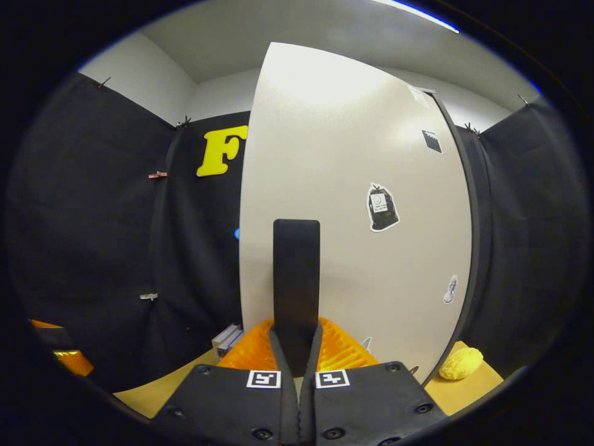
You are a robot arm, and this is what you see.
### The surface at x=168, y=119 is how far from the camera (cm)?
Approximately 98.6 cm.

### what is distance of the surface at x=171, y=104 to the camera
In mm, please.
The camera is 983 mm from the surface at x=171, y=104.

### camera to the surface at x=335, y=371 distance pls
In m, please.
0.061 m.

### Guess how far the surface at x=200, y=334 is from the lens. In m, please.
The surface at x=200, y=334 sits about 0.814 m away.

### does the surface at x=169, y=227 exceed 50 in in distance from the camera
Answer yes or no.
no

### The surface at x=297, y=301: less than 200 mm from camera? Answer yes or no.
yes

